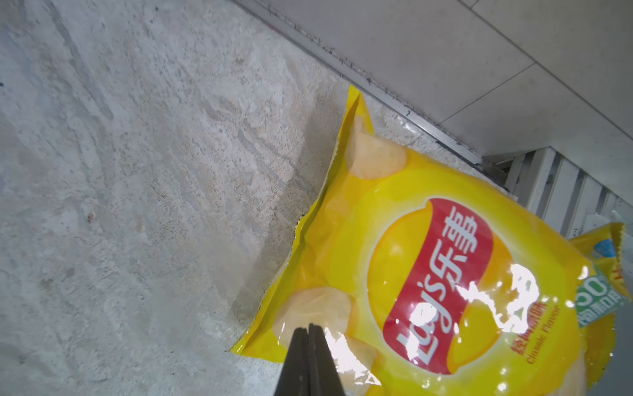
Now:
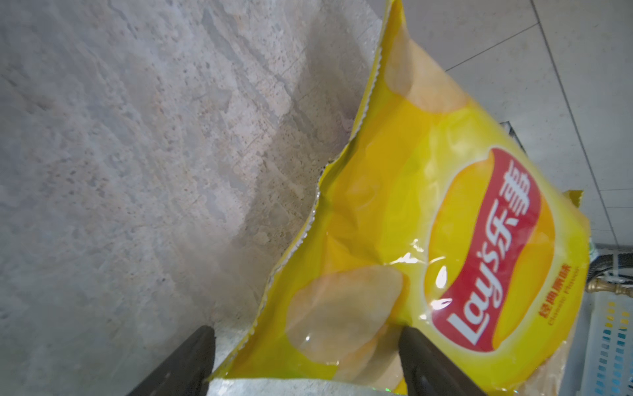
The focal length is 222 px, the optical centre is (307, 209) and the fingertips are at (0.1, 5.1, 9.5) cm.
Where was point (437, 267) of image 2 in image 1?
[379, 292]
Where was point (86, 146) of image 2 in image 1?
[179, 213]
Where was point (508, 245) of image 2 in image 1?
[458, 279]
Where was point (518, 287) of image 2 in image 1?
[476, 318]
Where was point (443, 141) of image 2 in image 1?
[380, 198]
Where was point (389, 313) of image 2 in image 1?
[346, 325]
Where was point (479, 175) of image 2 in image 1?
[417, 221]
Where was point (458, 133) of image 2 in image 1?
[394, 191]
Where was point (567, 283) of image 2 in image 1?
[545, 322]
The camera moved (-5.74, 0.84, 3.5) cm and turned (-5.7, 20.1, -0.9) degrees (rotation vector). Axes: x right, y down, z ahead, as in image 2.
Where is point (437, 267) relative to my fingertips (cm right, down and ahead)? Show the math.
In image 1: (379, 292)
Lens distortion: small
Corrected for the turn = (379, 292) rotated by (5.7, -20.1, 0.9) degrees = (297, 265)
Disparity in x = 297 − 437 = -140 px
Pixels from centre = 297 − 307 = -10 px
Depth = (focal length × move right − pixels from centre × move ahead) ÷ disparity = (222 × (-5.74) − (-10) × 3.5) ÷ (-140) = (-1274.28 − (-35)) ÷ (-140) = -1239.28 ÷ (-140) = 8.9 cm
Right of the camera ≈ 5.2 cm
Down from the camera ≈ 2.1 cm
Offset = (right, down, depth) − fingertips = (5.2, 2.1, 8.9) − (0.1, 5.1, 9.5) = (5.1, -3.0, -0.6) cm
Would the fingertips close on that exact spot? no
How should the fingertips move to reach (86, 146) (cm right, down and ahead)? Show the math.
In image 1: (179, 213)
Lens distortion: small
Corrected for the turn = (179, 213) rotated by (5.7, -20.1, 0.9) degrees = (41, 185)
Disparity in x = 41 − 86 = -45 px
Pixels from centre = 41 − 307 = -266 px
Depth = (focal length × move right − pixels from centre × move ahead) ÷ disparity = (222 × (-5.74) − (-266) × 3.5) ÷ (-45) = (-1274.28 − (-931)) ÷ (-45) = -343.28 ÷ (-45) = 7.6 cm
Right of the camera = (x − centre x) × depth ÷ focal length = (86 − 307) × 7.6 ÷ 222 = -7.6 cm
Down from the camera = (y − centre y) × depth ÷ focal length = (146 − 209) × 7.6 ÷ 222 = -2.2 cm
Offset = (right, down, depth) − fingertips = (-7.6, -2.2, 7.6) − (0.1, 5.1, 9.5) = (-7.7, -7.3, -1.9) cm
Would the fingertips close on that exact spot? no
